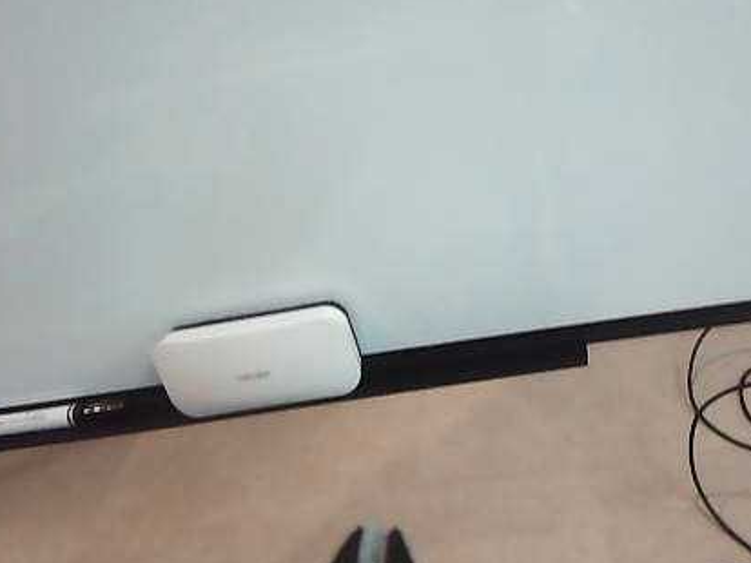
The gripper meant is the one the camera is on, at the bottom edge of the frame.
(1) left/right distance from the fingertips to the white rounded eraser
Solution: About 12.1 cm left, I think.
